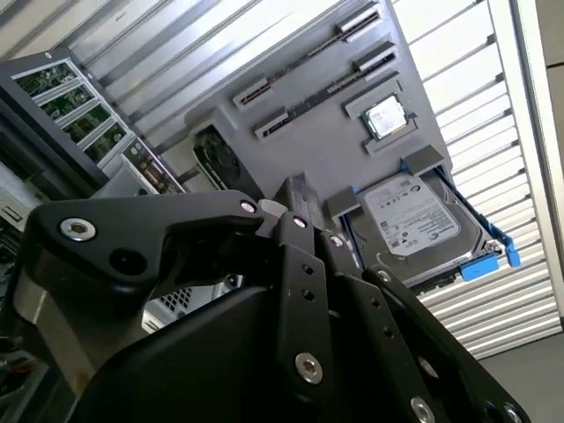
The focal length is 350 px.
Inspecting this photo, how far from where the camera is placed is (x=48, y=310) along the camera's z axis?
6.6cm

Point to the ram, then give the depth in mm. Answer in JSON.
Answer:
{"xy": [321, 92], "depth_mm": 328}

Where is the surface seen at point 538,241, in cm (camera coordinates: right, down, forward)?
(33.8, 4.1, 45.4)

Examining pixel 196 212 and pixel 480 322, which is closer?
pixel 196 212

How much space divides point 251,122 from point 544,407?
23.02 inches

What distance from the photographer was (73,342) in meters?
0.063

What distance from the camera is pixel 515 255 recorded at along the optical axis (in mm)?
246

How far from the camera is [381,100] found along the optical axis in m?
0.329

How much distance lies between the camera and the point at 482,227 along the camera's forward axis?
0.274 meters

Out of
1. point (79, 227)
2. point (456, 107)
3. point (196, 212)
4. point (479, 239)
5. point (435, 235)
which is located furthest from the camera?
point (456, 107)

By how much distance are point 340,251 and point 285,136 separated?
0.250m

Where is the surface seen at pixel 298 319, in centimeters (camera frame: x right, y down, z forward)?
(0.4, 2.3, 7.3)

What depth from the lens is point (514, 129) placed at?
36.8 cm

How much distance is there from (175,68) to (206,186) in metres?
0.127

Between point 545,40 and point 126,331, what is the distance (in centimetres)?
44.6

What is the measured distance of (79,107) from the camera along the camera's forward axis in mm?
288

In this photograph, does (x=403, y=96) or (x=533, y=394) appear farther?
(x=533, y=394)

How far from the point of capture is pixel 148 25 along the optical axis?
0.996ft
